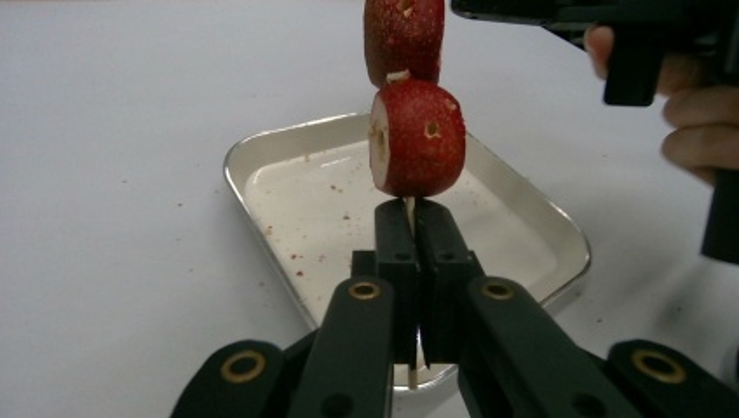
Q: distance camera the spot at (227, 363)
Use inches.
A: That's 2 in.
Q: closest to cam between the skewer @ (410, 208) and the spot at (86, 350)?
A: That would be the skewer @ (410, 208).
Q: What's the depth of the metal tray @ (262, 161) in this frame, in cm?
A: About 21 cm.
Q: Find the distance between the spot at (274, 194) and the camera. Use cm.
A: The depth is 20 cm.
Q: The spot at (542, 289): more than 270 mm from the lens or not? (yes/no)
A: no
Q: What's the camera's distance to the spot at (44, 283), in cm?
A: Approximately 15 cm.
